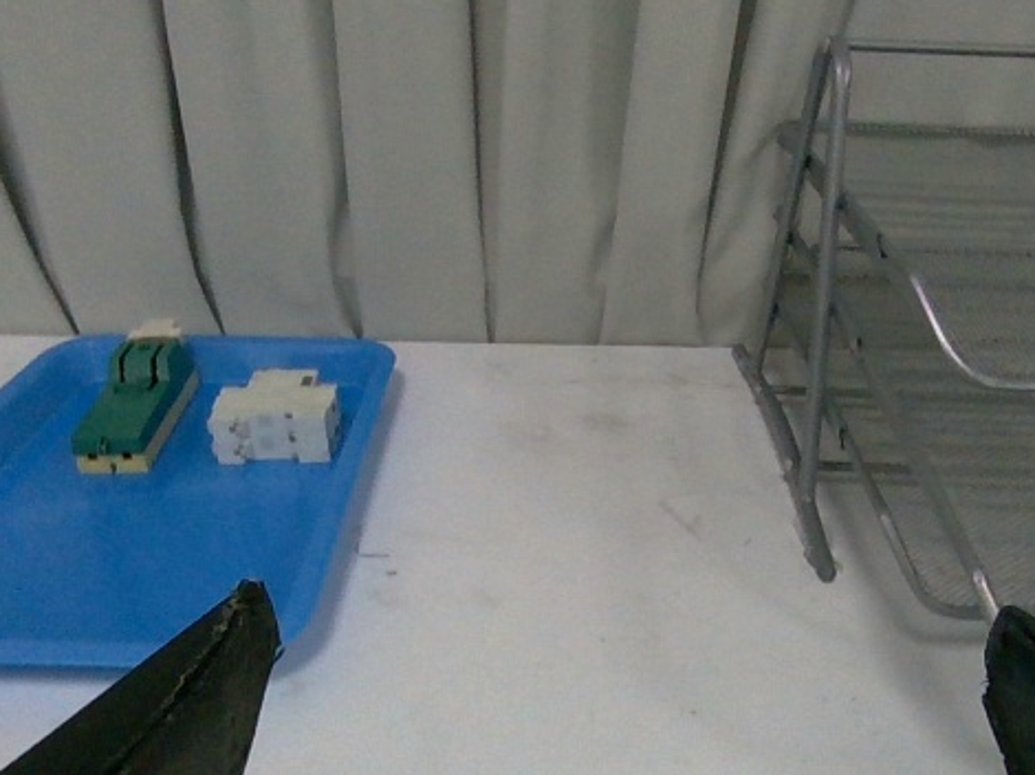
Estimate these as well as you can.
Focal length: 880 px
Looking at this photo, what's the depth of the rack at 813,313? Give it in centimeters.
approx. 51.0 cm

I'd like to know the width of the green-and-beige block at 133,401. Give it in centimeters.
approx. 5.4 cm

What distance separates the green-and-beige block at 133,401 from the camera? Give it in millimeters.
approx. 589 mm

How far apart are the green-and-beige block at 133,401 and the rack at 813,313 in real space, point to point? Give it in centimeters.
approx. 44.2 cm

